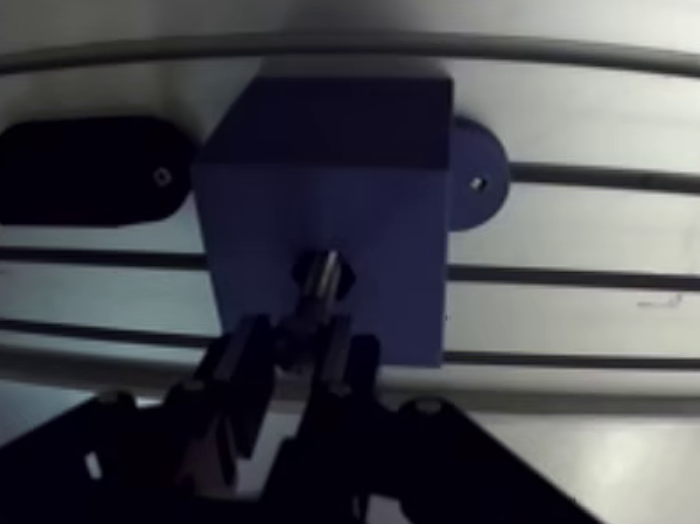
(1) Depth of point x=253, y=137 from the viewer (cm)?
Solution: 20.2 centimeters, roughly.
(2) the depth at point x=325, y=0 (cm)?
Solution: 22.3 centimeters.
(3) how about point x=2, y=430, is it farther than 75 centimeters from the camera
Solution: no
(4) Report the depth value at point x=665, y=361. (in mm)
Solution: Point x=665, y=361 sits about 300 millimeters away.
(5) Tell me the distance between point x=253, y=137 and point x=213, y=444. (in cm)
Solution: Looks like 10.5 centimeters.
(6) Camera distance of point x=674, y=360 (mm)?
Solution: It's roughly 299 millimeters from the lens.
